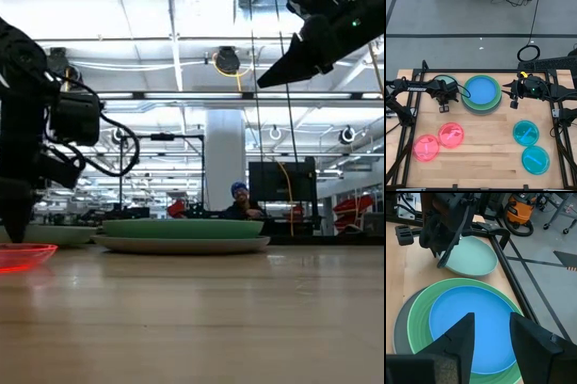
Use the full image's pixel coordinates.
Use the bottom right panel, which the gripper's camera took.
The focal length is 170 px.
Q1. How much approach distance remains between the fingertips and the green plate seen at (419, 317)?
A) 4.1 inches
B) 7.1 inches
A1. B

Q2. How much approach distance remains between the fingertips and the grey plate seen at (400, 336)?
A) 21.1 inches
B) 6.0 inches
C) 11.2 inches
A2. B

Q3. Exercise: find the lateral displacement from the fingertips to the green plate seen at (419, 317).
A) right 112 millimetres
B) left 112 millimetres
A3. B

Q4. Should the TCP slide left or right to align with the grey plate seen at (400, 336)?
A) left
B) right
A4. A

